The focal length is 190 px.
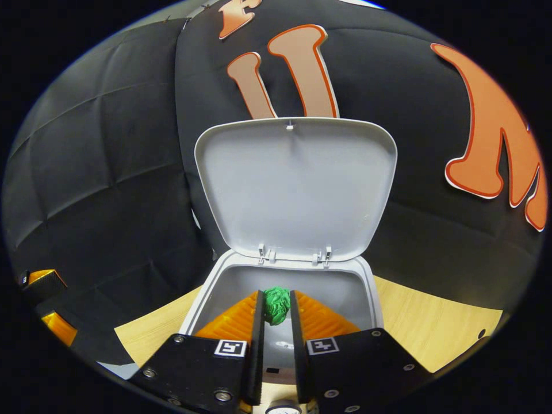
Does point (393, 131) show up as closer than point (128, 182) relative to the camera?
Yes

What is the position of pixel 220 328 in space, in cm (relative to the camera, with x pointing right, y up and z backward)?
(-3.4, -8.6, -8.9)

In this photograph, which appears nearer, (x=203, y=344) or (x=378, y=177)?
(x=203, y=344)

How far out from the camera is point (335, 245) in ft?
0.72

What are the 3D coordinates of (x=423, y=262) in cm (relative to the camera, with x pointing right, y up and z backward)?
(33.3, -13.6, -29.6)

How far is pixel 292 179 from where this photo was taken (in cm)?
17.6

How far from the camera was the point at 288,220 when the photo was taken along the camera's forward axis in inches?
8.28

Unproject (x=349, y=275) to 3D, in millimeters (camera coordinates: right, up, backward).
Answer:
(102, -106, -224)

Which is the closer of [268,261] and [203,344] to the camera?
[203,344]

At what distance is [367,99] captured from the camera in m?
0.23

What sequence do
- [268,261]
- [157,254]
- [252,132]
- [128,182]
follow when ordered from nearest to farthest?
[252,132], [268,261], [128,182], [157,254]

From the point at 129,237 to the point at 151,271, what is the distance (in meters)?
0.21

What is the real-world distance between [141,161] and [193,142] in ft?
0.73

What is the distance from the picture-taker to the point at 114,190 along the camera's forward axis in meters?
0.47

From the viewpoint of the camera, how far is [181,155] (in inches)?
26.39

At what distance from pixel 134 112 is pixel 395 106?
766 millimetres

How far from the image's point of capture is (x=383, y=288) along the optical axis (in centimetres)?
41.0

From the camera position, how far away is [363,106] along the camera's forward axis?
0.24 m

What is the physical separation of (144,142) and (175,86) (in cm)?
27.7

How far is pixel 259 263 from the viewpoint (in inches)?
9.59

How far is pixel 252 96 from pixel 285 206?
307mm

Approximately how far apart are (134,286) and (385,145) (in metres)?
0.96

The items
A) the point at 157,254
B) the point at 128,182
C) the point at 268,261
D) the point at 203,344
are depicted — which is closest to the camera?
the point at 203,344
